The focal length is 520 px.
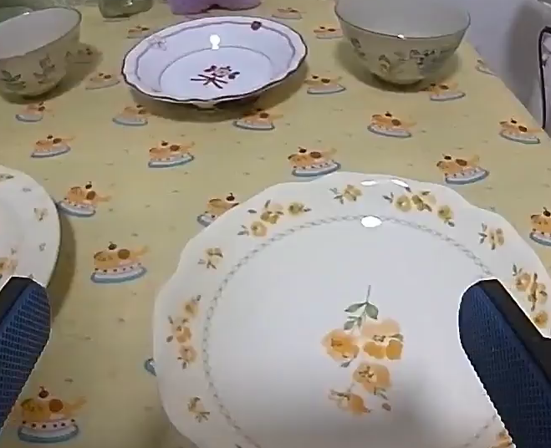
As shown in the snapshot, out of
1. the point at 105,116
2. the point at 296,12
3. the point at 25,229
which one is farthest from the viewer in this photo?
the point at 296,12

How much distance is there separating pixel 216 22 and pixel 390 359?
1.356 ft

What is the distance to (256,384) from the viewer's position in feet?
0.860

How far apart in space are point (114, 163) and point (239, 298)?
18.6cm

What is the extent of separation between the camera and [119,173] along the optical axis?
401mm

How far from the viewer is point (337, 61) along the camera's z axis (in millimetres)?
513

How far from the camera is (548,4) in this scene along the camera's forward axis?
611 mm

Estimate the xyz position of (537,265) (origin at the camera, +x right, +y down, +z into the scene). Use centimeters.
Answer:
(14.8, 2.8, 26.7)

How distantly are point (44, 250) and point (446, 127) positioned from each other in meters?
0.332

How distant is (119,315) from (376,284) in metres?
0.156

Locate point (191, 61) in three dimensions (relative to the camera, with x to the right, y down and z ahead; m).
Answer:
(-0.088, -0.169, 0.515)

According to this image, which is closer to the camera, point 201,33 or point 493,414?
point 493,414

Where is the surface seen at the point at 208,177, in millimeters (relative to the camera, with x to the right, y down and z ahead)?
(-51, -35, 394)

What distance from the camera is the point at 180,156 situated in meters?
0.413

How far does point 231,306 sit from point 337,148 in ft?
0.577

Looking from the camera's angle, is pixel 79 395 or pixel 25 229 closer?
pixel 79 395

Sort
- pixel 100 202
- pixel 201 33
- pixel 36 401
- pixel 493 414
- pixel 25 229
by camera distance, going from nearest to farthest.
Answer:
pixel 493 414
pixel 36 401
pixel 25 229
pixel 100 202
pixel 201 33

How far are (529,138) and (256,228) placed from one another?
10.25 inches

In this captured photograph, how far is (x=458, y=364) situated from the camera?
26.1 centimetres

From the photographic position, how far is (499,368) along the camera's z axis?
3.77 inches

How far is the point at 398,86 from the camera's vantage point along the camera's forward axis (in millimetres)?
475

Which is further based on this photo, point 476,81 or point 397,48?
point 476,81

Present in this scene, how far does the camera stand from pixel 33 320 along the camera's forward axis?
0.102m
